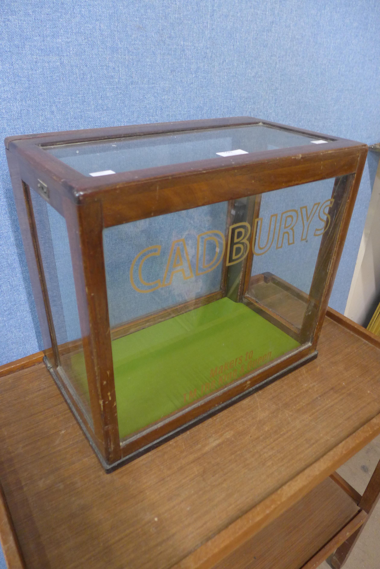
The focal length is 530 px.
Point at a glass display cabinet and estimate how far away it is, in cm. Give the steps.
Pixel: (179, 264)
Opposite edges: (53, 375), (333, 136)
Apparent size = √((333 - 53)² + (375 - 136)²) = 368 px
True size ≈ 58.7 cm
Distance from the camera = focal length × true size / apparent size = 530 × 58.7 / 368 = 84.5 cm
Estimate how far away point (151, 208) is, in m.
0.684
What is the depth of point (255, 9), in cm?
106.3
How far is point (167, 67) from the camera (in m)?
0.997
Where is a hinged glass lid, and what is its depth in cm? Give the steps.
Pixel: (174, 148)
Opposite edges: (44, 148), (325, 139)
Apparent size = √((325 - 44)² + (148 - 139)²) = 281 px
True size ≈ 43.8 cm
Distance from the camera = focal length × true size / apparent size = 530 × 43.8 / 281 = 82.6 cm
